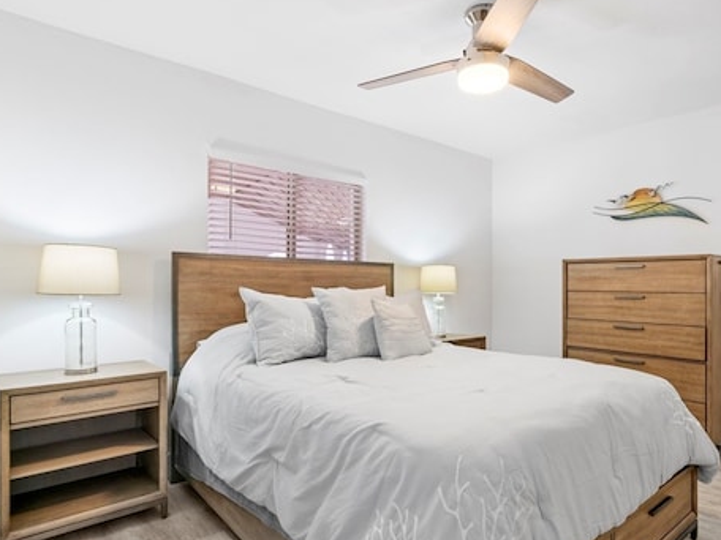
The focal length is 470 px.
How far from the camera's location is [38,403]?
2141 mm

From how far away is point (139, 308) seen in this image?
2819mm

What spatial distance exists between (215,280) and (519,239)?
9.68 ft

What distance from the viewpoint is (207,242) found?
3.10m

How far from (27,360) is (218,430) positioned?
1113mm

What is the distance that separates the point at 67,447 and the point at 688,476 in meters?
2.91

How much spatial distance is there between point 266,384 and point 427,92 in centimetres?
227

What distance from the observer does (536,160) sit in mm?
4459

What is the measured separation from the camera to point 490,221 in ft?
15.9

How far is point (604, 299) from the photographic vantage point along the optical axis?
3353 mm

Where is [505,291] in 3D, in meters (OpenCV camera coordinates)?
(1.48, 0.22, 4.66)

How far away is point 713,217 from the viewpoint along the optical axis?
3260 millimetres

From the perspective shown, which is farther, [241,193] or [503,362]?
[241,193]

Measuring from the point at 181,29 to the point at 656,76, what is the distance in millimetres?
2810

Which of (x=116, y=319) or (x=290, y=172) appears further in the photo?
(x=290, y=172)

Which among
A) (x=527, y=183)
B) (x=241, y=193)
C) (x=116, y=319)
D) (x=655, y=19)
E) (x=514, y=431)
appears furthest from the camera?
(x=527, y=183)

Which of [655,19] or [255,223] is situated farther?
[255,223]

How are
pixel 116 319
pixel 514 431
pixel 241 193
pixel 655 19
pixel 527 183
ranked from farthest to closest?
pixel 527 183 > pixel 241 193 > pixel 116 319 > pixel 655 19 > pixel 514 431

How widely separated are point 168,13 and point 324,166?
1422 millimetres

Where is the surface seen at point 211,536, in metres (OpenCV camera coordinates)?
(-0.68, 1.22, 2.19)

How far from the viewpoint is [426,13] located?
2.30 metres

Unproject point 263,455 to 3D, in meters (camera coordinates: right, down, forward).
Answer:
(-0.36, 0.70, 1.80)

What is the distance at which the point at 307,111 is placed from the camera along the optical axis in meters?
3.53
